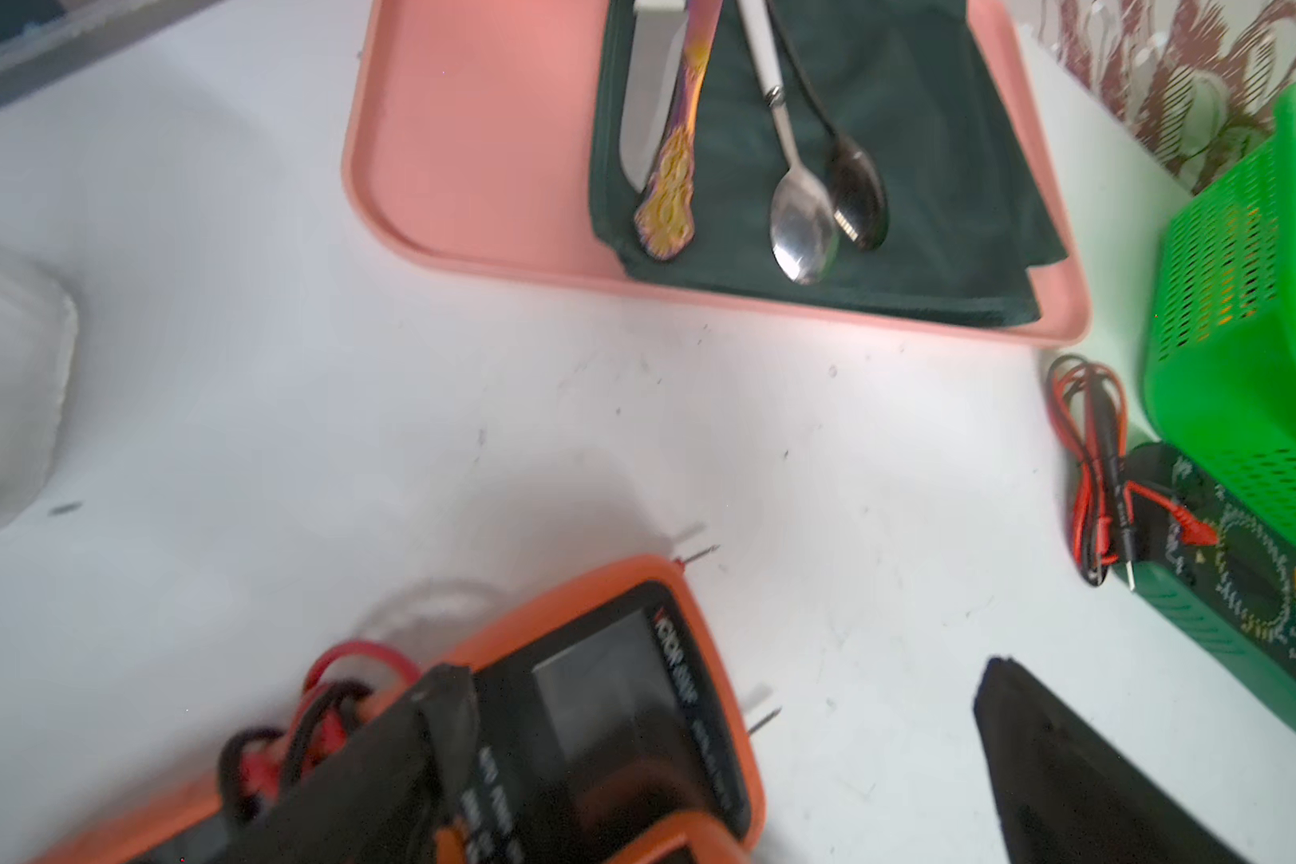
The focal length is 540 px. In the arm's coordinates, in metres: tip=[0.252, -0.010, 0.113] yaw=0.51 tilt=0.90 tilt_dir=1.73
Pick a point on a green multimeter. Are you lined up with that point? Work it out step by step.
Green multimeter: pixel (1248, 617)
Going straight down, the gripper lands at: (643, 651)
Offset right in the picture ≈ 0.313 m
Offset up in the picture ≈ 0.002 m
Picture right, in the arm's axes = (cos(yaw), sin(yaw)) = (cos(0.51), sin(0.51)) = (0.873, 0.488)
Picture up, in the arm's axes = (-sin(yaw), cos(yaw)) = (-0.488, 0.873)
Move = offset right * picture right + offset up * picture up = 0.313 * (0.873, 0.488) + 0.002 * (-0.488, 0.873) = (0.272, 0.154) m
New position = tip + move = (0.252, -0.010) + (0.272, 0.154) = (0.524, 0.144) m
Length of the move = sqrt(0.272^2 + 0.154^2) = 0.313 m
Lined up (within 0.02 m)? 0.313 >= 0.02, so no
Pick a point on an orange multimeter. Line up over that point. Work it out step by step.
Orange multimeter: pixel (626, 691)
Going straight down, the gripper lands at: (643, 651)
Offset right in the picture ≈ -0.004 m
Offset up in the picture ≈ -0.008 m
Picture right, in the arm's axes = (cos(yaw), sin(yaw)) = (cos(0.51), sin(0.51)) = (0.873, 0.488)
Picture up, in the arm's axes = (-sin(yaw), cos(yaw)) = (-0.488, 0.873)
Move = offset right * picture right + offset up * picture up = -0.004 * (0.873, 0.488) + (-0.008) * (-0.488, 0.873) = (0.000, -0.009) m
New position = tip + move = (0.252, -0.010) + (0.000, -0.009) = (0.252, -0.019) m
Length of the move = sqrt(0.000^2 + (-0.009)^2) = 0.009 m
Already lined up (within 0.02 m)? 0.009 < 0.02, so yes
